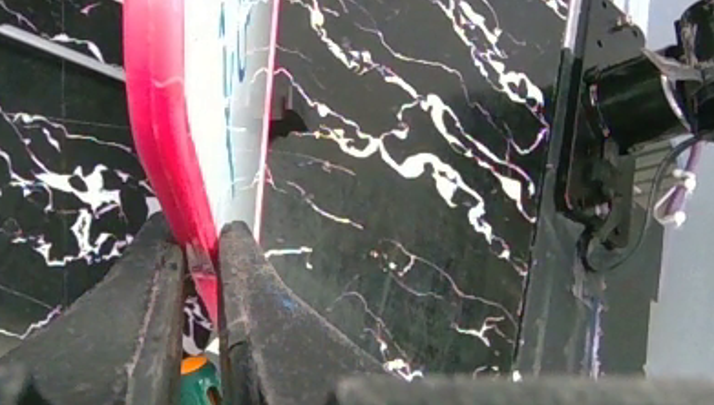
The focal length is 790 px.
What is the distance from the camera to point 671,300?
62.7cm

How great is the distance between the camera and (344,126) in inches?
17.56

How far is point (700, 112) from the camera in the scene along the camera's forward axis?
53.9cm

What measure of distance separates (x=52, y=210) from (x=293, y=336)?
264 millimetres

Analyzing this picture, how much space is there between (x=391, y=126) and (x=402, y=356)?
0.130 m

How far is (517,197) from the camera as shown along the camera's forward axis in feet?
1.759

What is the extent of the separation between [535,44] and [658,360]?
0.767 feet

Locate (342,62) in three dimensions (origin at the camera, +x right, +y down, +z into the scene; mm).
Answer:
(-9, -80, 456)

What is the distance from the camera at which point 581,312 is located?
1.812 ft

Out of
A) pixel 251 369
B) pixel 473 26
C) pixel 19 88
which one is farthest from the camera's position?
pixel 473 26

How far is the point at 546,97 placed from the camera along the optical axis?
58.3cm

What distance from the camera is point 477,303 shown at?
1.600 ft

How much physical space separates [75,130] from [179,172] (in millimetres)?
262

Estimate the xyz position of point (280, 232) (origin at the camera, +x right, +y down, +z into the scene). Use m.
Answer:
(-0.040, 0.015, 0.402)

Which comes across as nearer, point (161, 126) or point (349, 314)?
point (161, 126)

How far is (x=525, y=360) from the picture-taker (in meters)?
0.505

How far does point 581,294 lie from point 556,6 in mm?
215

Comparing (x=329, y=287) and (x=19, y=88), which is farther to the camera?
(x=329, y=287)

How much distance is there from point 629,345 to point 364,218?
0.239 m

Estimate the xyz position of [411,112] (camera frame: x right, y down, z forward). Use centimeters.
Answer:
(3.1, -5.5, 48.6)

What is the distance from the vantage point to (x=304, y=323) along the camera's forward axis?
93mm

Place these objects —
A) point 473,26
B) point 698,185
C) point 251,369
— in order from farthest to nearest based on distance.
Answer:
point 698,185, point 473,26, point 251,369
